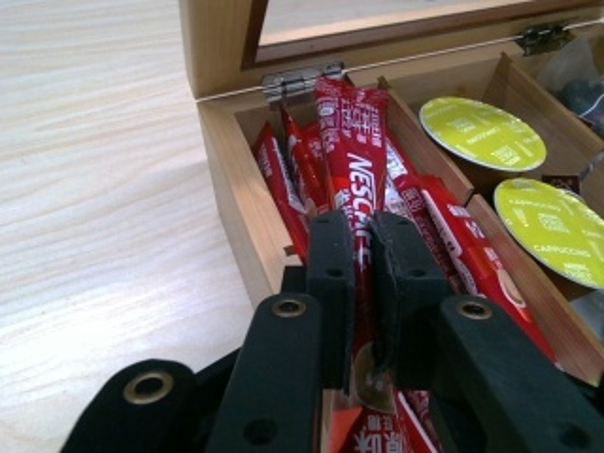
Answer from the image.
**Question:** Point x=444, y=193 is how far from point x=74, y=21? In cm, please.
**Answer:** The distance from point x=74, y=21 to point x=444, y=193 is 34 cm.

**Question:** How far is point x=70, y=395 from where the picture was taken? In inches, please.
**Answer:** Measured from the camera, point x=70, y=395 is 7 in away.

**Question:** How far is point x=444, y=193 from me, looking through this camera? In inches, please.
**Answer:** Measured from the camera, point x=444, y=193 is 6 in away.

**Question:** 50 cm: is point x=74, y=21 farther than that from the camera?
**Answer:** no

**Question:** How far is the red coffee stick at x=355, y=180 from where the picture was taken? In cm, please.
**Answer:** Measured from the camera, the red coffee stick at x=355, y=180 is 12 cm away.

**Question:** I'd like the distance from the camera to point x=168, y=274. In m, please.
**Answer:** Point x=168, y=274 sits 0.20 m from the camera.

